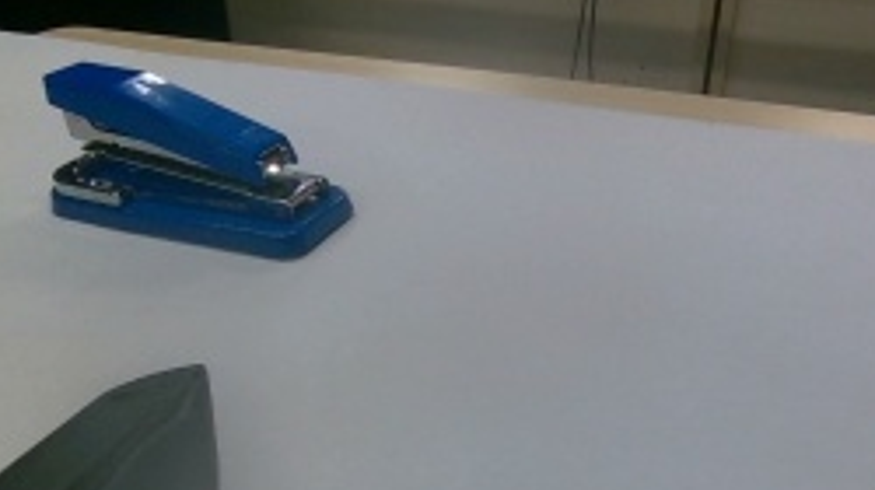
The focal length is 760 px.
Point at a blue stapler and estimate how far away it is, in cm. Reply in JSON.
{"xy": [183, 176], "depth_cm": 31.1}
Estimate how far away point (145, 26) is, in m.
1.173
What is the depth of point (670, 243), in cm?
30.3
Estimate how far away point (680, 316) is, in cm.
26.1
